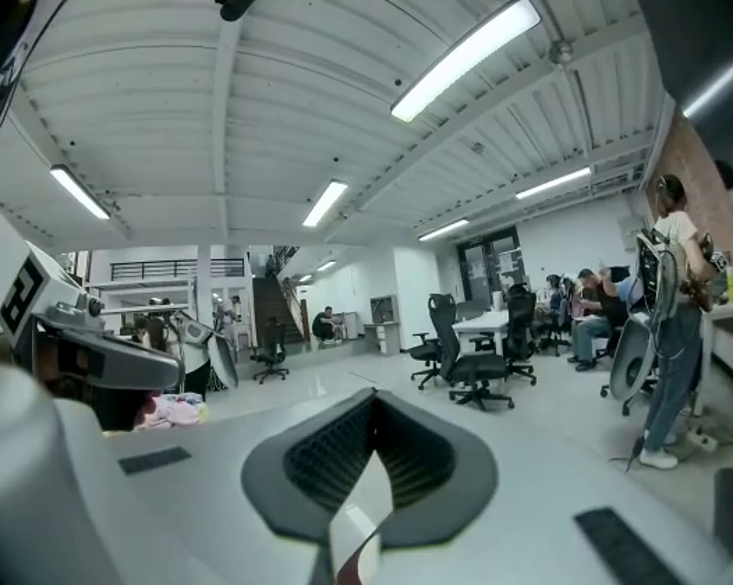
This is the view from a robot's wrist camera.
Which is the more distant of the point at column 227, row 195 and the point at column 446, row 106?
point at column 227, row 195
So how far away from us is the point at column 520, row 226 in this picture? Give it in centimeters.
388
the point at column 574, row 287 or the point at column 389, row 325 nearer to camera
point at column 574, row 287
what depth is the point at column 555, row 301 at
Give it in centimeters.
237
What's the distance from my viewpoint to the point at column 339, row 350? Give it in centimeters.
456
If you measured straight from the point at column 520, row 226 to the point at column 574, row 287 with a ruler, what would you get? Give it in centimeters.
226
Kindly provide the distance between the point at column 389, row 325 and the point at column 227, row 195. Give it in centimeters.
356
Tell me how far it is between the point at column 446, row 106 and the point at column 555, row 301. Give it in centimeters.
287
